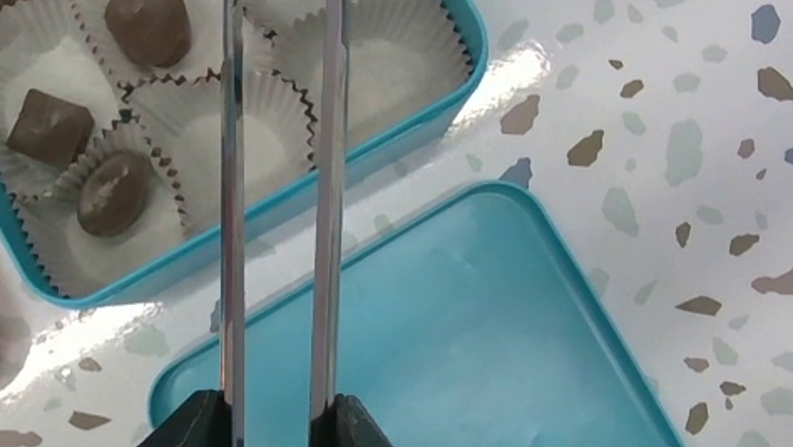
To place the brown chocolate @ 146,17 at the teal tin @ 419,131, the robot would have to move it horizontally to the right in the image.
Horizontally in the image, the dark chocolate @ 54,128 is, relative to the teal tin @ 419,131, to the left.
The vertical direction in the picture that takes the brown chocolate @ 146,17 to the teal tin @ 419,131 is down.
